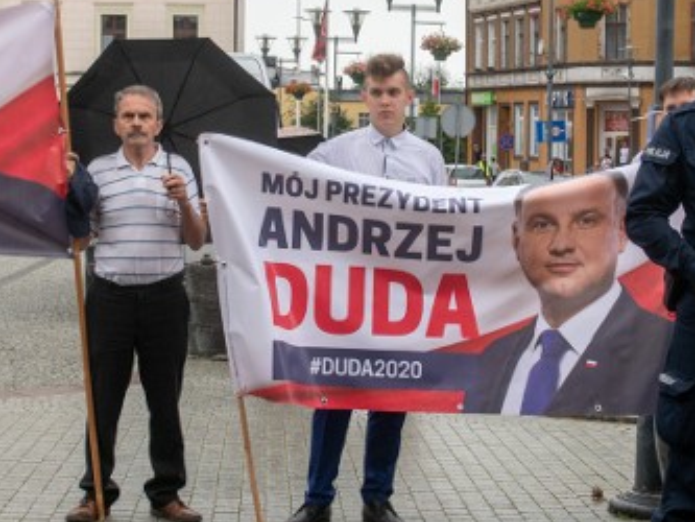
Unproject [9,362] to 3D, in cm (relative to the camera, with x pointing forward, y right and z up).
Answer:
(1363, -267, -80)

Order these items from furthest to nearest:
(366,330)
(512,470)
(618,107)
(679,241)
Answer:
1. (618,107)
2. (512,470)
3. (366,330)
4. (679,241)

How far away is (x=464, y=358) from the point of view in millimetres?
7390

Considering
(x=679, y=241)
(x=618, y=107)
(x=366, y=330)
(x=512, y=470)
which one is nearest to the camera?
(x=679, y=241)

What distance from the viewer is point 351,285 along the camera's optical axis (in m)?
7.36

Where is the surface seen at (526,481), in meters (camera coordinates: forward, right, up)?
(8.88, 0.91, -1.12)

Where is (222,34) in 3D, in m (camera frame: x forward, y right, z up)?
(70.49, -5.11, 9.24)

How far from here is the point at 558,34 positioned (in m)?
79.4

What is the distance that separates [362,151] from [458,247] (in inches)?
25.5

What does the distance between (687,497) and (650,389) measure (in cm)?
179

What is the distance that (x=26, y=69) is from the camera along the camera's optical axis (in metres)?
7.60

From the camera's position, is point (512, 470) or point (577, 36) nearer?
point (512, 470)

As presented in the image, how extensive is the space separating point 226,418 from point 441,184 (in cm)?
349

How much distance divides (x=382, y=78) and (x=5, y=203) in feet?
5.74

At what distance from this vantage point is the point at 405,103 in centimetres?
768

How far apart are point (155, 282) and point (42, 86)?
99cm

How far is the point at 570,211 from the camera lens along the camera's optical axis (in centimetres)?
748

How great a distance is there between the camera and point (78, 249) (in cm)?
758

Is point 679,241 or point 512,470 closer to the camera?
point 679,241

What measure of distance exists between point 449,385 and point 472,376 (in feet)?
0.35

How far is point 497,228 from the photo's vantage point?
292 inches

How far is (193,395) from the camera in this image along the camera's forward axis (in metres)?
11.7
